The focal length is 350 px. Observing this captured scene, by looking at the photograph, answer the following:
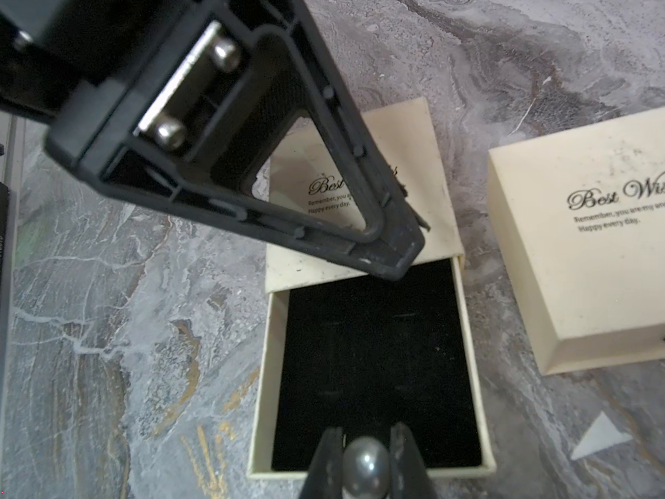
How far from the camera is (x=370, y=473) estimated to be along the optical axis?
0.081 metres

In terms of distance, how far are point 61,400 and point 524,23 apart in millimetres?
353

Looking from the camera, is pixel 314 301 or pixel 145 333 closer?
pixel 314 301

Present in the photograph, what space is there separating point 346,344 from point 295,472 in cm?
4.3

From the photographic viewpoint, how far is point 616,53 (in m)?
0.194

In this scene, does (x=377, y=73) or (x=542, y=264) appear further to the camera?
(x=377, y=73)

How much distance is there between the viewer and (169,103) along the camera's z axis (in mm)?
85

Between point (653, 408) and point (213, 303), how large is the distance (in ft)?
0.628

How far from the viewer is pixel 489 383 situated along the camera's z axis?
0.420 ft

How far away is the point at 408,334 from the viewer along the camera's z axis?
131 mm

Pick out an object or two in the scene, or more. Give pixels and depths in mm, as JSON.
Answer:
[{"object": "jewelry box", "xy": [370, 358], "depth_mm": 131}, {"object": "grey pearl earring", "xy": [366, 474], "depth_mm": 81}]

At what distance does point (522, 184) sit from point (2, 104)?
0.152 m

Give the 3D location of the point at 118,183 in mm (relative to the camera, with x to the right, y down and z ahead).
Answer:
(-51, -15, 92)

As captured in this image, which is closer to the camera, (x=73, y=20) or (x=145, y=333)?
(x=73, y=20)

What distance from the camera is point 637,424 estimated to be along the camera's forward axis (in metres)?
0.106

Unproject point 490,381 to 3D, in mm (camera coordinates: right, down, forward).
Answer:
(60, 47, 128)

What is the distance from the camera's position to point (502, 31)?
240 mm

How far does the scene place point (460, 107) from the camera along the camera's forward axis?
0.697ft
